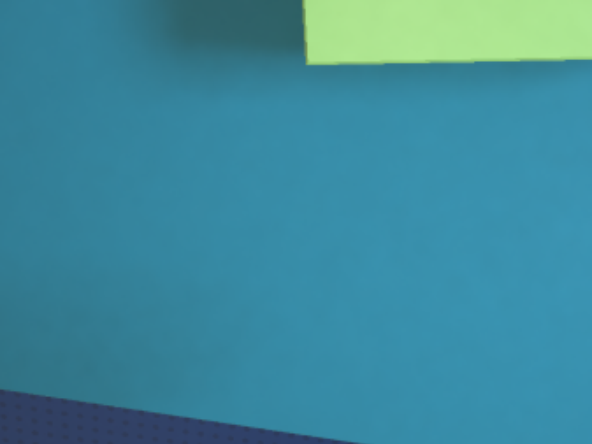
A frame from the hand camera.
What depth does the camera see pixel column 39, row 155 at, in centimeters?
17.8 cm
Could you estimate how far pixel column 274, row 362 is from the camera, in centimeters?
19.4 cm
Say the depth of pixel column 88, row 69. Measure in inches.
6.6 in
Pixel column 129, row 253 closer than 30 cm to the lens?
yes
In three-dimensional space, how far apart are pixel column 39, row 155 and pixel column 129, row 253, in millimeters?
38 mm
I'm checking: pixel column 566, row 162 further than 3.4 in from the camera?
yes
